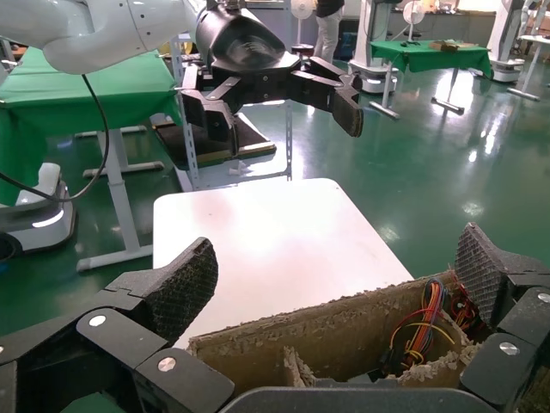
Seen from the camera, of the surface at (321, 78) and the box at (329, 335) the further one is the box at (329, 335).
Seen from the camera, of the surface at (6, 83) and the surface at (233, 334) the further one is the surface at (6, 83).
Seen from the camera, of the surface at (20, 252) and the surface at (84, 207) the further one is the surface at (84, 207).
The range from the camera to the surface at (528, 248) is 2.1 meters.
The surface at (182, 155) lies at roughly 1.9 meters from the camera.
